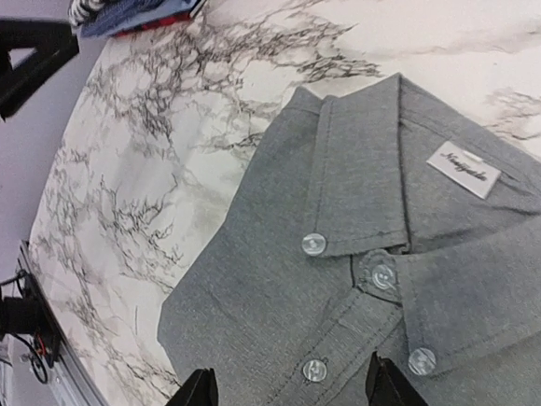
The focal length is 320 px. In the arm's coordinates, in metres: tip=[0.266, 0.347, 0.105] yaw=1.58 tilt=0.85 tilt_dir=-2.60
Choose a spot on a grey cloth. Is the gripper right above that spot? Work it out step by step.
Grey cloth: pixel (486, 294)
Spot straight below the gripper: (343, 355)
Error right in the picture ≈ 0.066 m
Error up in the picture ≈ 0.024 m
Picture right, in the arm's axes = (cos(yaw), sin(yaw)) = (cos(1.58), sin(1.58)) = (-0.009, 1.000)
Picture up, in the arm's axes = (-sin(yaw), cos(yaw)) = (-1.000, -0.009)
Move = error right × picture right + error up × picture up = 0.066 × (-0.009, 1.000) + 0.024 × (-1.000, -0.009) = (-0.025, 0.066) m
Goal = tip + move = (0.266, 0.347) + (-0.025, 0.066) = (0.241, 0.413) m
Length of the move = √((-0.025)² + 0.066²) = 0.071 m
Lined up (within 0.02 m)? 0.071 ≥ 0.02, so no
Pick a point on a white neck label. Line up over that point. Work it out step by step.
White neck label: pixel (461, 165)
Spot straight below the gripper: (343, 355)
Error right in the picture ≈ 0.064 m
Error up in the picture ≈ 0.084 m
Picture right, in the arm's axes = (cos(yaw), sin(yaw)) = (cos(1.58), sin(1.58)) = (-0.009, 1.000)
Picture up, in the arm's axes = (-sin(yaw), cos(yaw)) = (-1.000, -0.009)
Move = error right × picture right + error up × picture up = 0.064 × (-0.009, 1.000) + 0.084 × (-1.000, -0.009) = (-0.085, 0.063) m
Goal = tip + move = (0.266, 0.347) + (-0.085, 0.063) = (0.181, 0.410) m
Length of the move = √((-0.085)² + 0.063²) = 0.106 m
Lined up before the move (within 0.02 m)? 0.106 ≥ 0.02, so no
